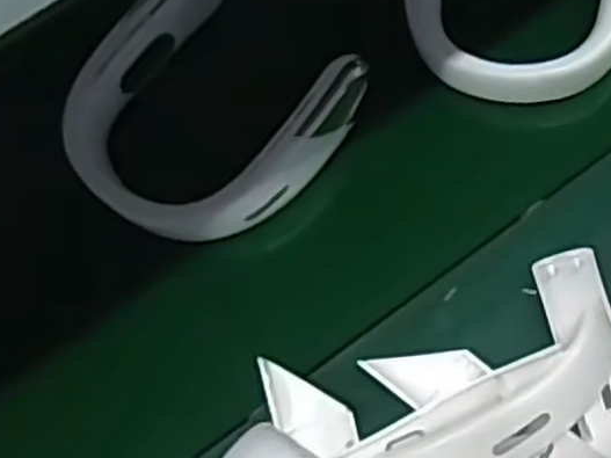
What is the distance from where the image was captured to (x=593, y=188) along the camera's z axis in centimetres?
62.6

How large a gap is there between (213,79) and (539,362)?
487 millimetres

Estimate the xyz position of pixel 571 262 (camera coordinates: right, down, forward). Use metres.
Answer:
(0.179, 0.023, 0.569)

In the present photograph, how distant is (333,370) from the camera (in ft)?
2.040

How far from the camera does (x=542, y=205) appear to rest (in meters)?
0.646

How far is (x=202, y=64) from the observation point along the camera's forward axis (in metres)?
0.887

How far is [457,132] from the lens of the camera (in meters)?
0.751

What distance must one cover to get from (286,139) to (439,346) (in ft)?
0.627

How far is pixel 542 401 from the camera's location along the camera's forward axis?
21.41 inches

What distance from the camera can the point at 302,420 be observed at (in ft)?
1.992

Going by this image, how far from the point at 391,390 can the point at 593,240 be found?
178 mm

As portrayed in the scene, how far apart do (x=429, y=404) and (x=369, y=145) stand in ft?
0.855

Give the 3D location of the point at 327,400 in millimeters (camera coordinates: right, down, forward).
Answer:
(19, 117, 613)

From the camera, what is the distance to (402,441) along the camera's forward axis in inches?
23.05

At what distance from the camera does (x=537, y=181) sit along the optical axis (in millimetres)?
748

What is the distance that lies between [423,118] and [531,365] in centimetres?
27.5

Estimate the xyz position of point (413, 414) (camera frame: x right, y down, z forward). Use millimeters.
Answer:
(74, 124, 587)
